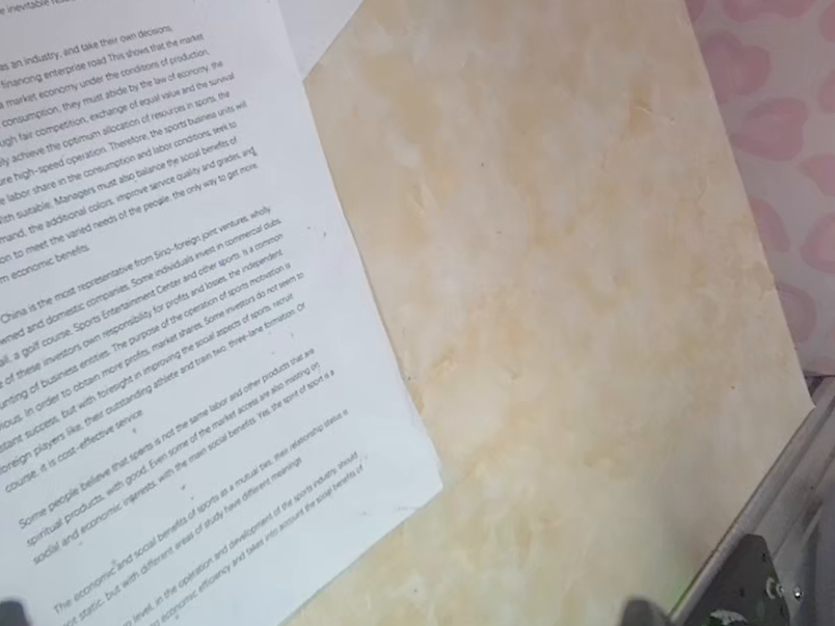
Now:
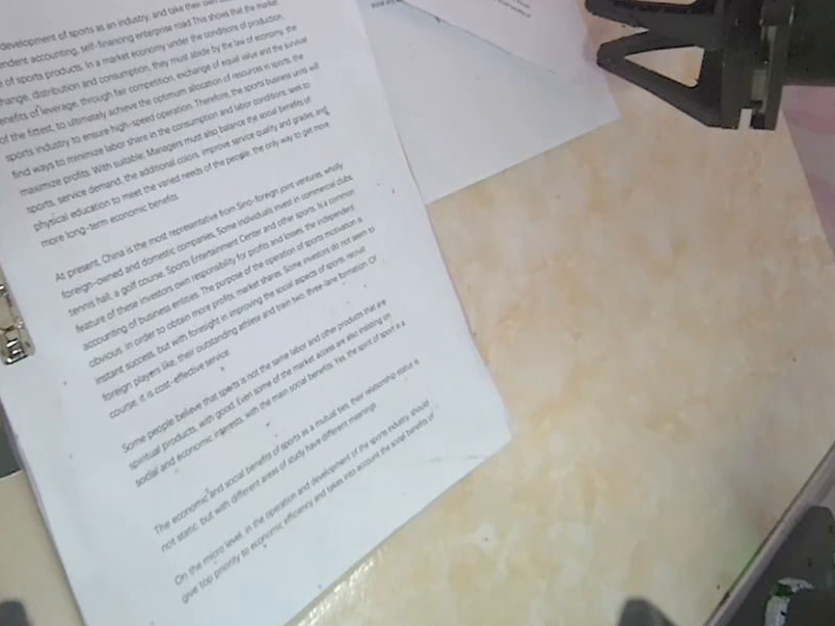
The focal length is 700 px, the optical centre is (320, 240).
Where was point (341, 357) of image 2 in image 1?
[264, 411]
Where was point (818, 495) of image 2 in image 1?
[752, 523]
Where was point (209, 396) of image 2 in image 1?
[118, 460]
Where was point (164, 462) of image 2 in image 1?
[66, 535]
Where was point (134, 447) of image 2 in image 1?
[33, 522]
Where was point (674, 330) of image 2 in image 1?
[614, 364]
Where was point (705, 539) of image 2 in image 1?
[640, 574]
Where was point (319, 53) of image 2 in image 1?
[247, 89]
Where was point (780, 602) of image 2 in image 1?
out of view
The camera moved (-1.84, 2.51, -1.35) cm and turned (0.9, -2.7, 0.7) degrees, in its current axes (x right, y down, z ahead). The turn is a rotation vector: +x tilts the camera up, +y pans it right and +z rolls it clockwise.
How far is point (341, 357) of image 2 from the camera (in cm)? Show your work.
Match in image 1: (264, 411)
Lens distortion: small, but non-square pixels can throw off triangulation
Depth by eye ~ 32.0 cm
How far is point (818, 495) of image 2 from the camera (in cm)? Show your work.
Match in image 1: (752, 523)
Lens distortion: small, but non-square pixels can throw off triangulation
Depth by eye ~ 51.9 cm
